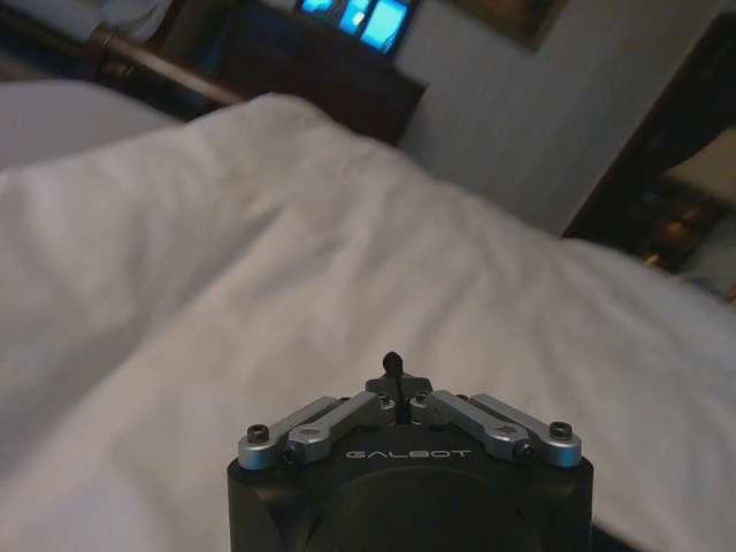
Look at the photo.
Give me the range from the camera to point <323, 357>. I need it in feet. Round it. Don't use digits.
=> one foot
Give me the range from the camera to point <669, 396>. I need it in feet. Round it. Don't use digits.
=> two feet
Give me the range from the camera to point <588, 165>. I need it in feet. Round it. Don't use digits.
=> eleven feet
Give me the range from the camera to point <347, 43>. I need it in feet. Round it. Don't use digits.
=> eight feet
Give me the range from the camera to point <102, 223>. I need it in feet. Round it. Don't use digits.
=> one foot
Give me the range from the camera to point <62, 44>. I need it in feet. Round it. Don't use digits.
=> eight feet
Distance of point <254, 64> from the lens in feet? Round it. Don't use digits.
=> eight feet
I'd like to know the distance between point <588, 165> and point <347, 43>. I need it in feet. Round it. Don't use digits.
=> six feet
